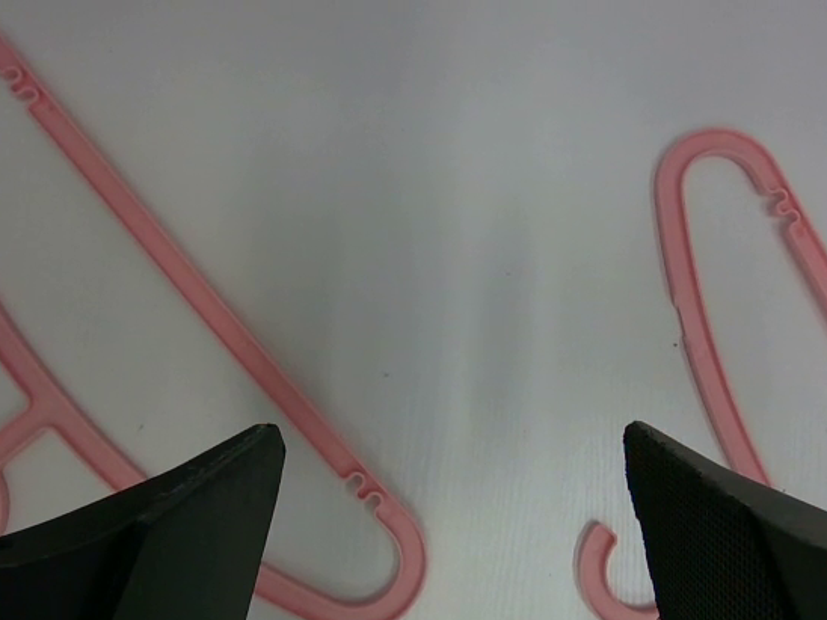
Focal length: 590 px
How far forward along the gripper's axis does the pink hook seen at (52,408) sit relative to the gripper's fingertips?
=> The pink hook seen at (52,408) is 4.0 in ahead.
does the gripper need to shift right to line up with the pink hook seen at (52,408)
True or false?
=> False
